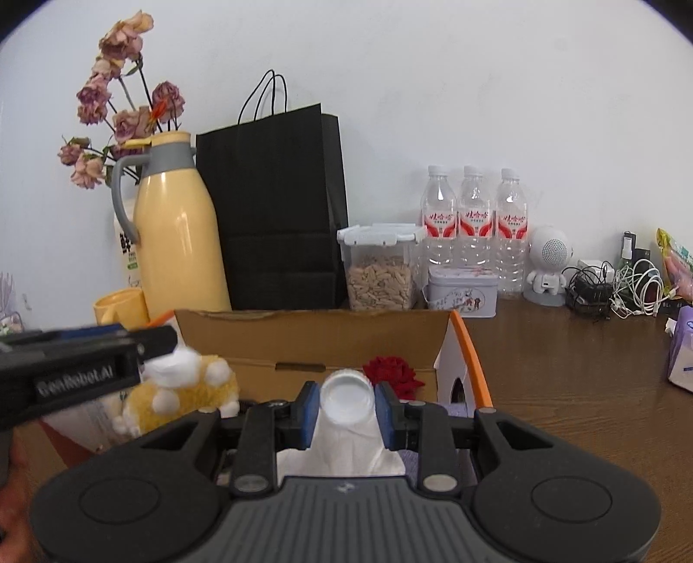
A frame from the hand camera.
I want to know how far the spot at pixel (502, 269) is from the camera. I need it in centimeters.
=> 49.7 centimeters
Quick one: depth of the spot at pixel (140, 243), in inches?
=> 15.2 inches
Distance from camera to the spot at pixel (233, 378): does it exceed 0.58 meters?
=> nope
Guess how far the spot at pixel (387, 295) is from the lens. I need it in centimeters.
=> 47.4 centimeters
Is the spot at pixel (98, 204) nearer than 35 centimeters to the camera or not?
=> nope
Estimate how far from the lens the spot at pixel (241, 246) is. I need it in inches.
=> 20.7 inches
